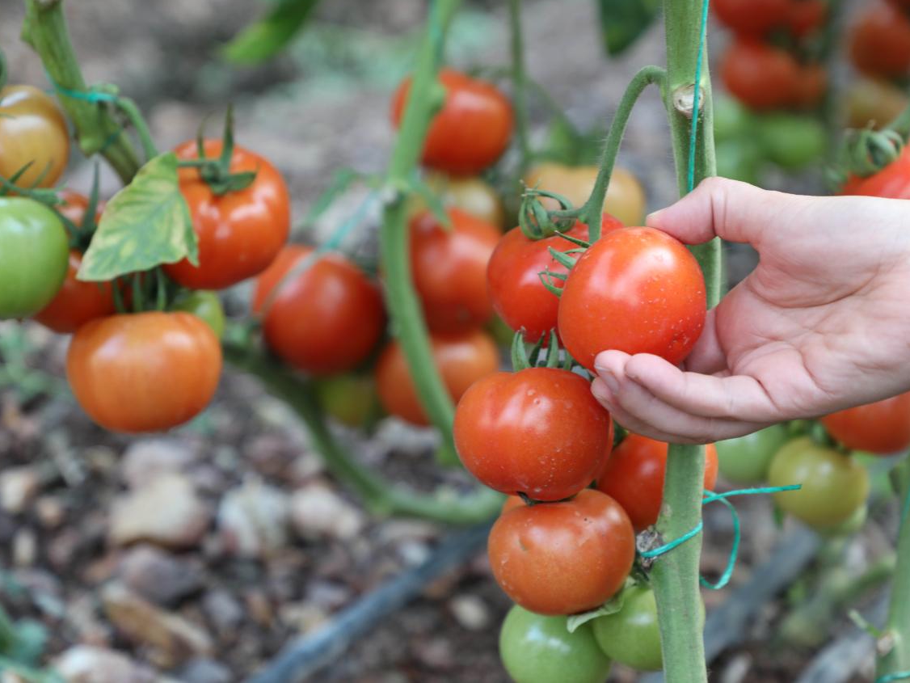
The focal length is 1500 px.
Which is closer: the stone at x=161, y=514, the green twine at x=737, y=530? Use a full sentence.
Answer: Comparing the stone at x=161, y=514 with the green twine at x=737, y=530, the nearer to the camera is the green twine.
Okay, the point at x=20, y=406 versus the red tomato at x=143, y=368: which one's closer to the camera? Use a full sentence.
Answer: Of the point at x=20, y=406 and the red tomato at x=143, y=368, the shallower in depth is the red tomato at x=143, y=368.
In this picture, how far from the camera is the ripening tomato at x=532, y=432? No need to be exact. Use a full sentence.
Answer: The distance from the camera to the ripening tomato at x=532, y=432 is 60cm.
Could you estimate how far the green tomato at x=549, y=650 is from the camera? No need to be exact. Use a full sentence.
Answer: The camera depth at the green tomato at x=549, y=650 is 66cm.
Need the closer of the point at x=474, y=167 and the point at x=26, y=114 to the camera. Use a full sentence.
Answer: The point at x=474, y=167 and the point at x=26, y=114 differ in depth, and the closer of them is the point at x=26, y=114.
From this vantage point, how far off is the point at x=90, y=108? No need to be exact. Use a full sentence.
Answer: The estimated depth of the point at x=90, y=108 from the camera is 71cm.
